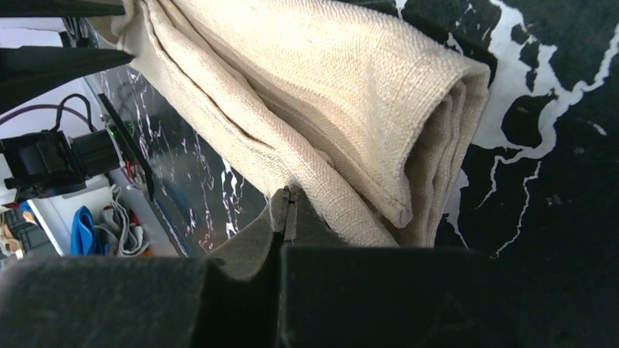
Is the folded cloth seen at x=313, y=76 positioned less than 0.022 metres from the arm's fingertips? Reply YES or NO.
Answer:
NO
